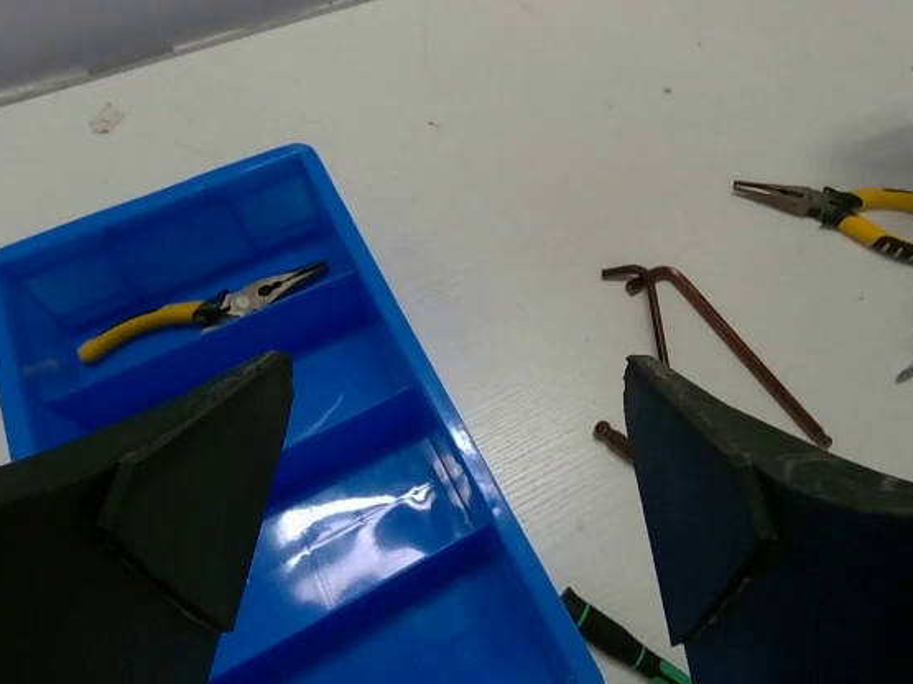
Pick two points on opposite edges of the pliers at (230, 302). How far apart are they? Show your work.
Real span ≈ 15.8 cm
Opposite edges: (80, 349), (323, 274)
Apparent span = √((323 − 80)² + (349 − 274)²) = 254 px
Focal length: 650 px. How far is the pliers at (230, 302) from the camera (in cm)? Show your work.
Distance = focal length × real span ÷ apparent span = 650 × 15.8 ÷ 254 = 40.4 cm
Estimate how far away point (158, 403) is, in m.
0.39
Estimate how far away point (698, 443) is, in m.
0.10
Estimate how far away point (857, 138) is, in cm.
53.6
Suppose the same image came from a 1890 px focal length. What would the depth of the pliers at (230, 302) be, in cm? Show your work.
Distance = focal length × real span ÷ apparent span = 1890 × 15.8 ÷ 254 = 117.6 cm
